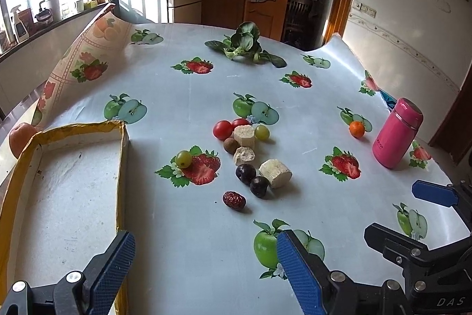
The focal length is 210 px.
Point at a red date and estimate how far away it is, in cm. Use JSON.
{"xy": [234, 200], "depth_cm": 26.1}
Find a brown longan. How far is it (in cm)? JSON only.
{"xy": [232, 145], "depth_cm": 32.3}
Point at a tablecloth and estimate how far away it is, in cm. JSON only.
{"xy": [87, 61], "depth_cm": 42.0}
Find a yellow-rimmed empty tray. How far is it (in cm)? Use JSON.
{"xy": [24, 169], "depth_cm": 25.7}
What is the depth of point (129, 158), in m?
0.32
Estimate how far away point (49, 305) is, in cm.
5.5
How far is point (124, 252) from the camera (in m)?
0.10
